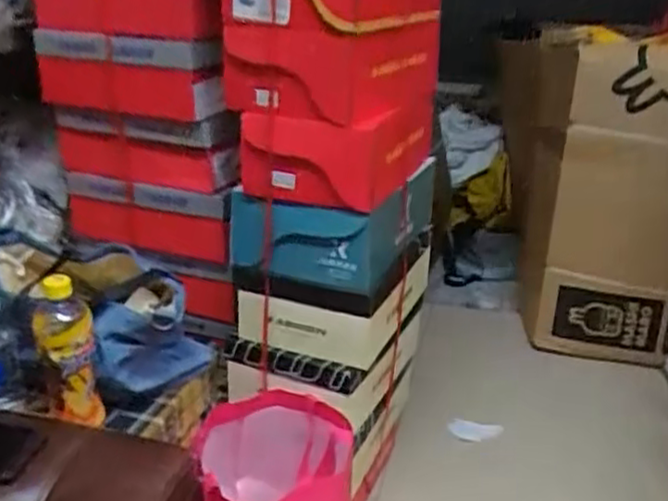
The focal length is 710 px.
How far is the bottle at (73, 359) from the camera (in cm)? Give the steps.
Edges: (55, 273), (76, 423)
True size ≈ 18.6 cm
Size in pixels = sqrt((76 - 55)^2 + (423 - 273)^2) = 151 px
Depth = focal length * true size / size in pixels = 710 * 18.6 / 151 = 87.5 cm
